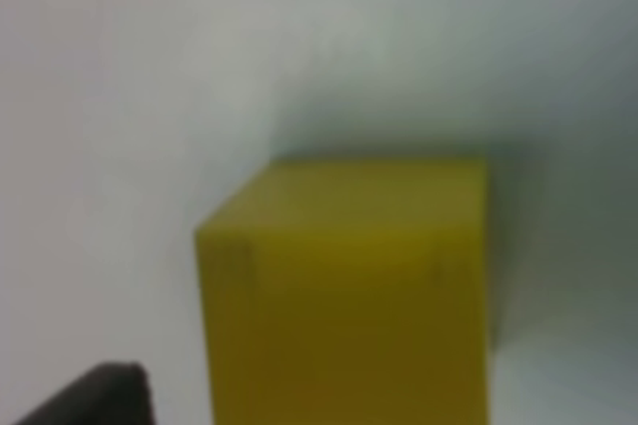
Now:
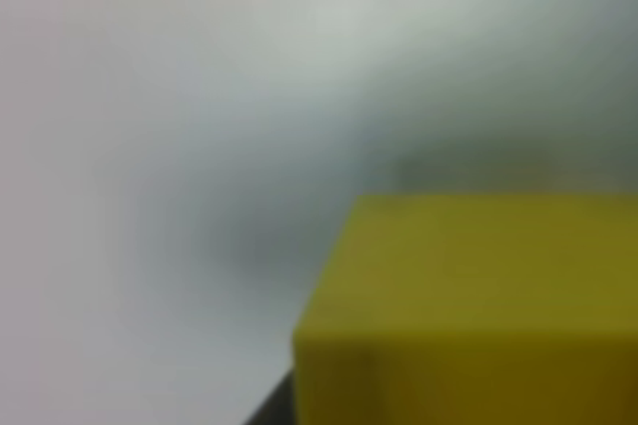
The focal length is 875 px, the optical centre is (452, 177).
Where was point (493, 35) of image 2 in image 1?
[239, 73]
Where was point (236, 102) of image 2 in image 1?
[42, 136]
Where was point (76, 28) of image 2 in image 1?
out of view
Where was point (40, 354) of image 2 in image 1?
out of view
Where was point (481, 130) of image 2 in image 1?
[239, 149]
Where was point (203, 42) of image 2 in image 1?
[13, 89]
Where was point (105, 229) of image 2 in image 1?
out of view
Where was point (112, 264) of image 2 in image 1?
out of view
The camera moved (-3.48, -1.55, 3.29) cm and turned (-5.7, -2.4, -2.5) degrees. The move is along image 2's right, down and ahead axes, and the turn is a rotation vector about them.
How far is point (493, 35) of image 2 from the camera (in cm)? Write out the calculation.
In image 1: (239, 73)
Lens distortion: small
With the camera's turn undone = (239, 73) rotated by (5.7, 2.4, 2.5) degrees = (281, -24)
Shift in x = 281 - 493 = -212 px
Pixels from centre = 281 - 452 = -171 px
Depth = (focal length × move right - pixels from centre × move ahead) / shift = (875 × (-3.48) - (-171) × 3.29) / (-212) = (-3045 - (-562.59)) / (-212) = -2482.41 / (-212) = 11.7 cm
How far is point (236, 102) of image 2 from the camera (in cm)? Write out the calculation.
In image 1: (42, 136)
Lens distortion: small
With the camera's turn undone = (42, 136) rotated by (5.7, 2.4, 2.5) degrees = (86, 33)
Shift in x = 86 - 236 = -150 px
Pixels from centre = 86 - 452 = -366 px
Depth = (focal length × move right - pixels from centre × move ahead) / shift = (875 × (-3.48) - (-366) × 3.29) / (-150) = (-3045 - (-1204.14)) / (-150) = -1840.86 / (-150) = 12.3 cm
